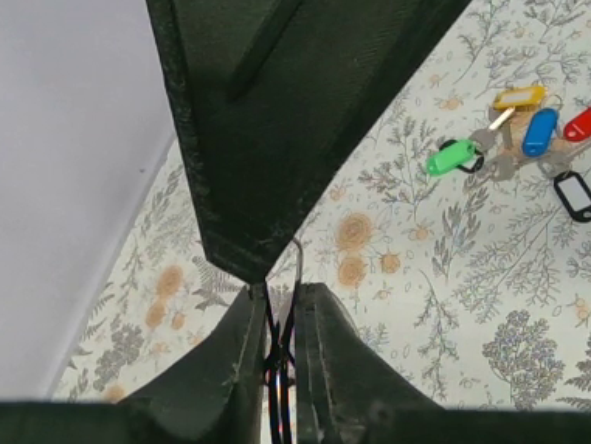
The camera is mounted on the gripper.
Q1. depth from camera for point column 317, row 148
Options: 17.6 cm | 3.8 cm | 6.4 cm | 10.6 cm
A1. 10.6 cm

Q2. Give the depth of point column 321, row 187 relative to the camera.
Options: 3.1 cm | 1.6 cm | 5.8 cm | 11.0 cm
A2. 11.0 cm

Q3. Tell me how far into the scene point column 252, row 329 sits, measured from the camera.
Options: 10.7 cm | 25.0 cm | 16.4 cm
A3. 10.7 cm

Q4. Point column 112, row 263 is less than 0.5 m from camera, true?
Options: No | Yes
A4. No

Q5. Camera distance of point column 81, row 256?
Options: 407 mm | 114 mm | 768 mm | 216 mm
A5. 768 mm

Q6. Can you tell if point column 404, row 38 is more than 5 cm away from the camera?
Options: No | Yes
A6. Yes

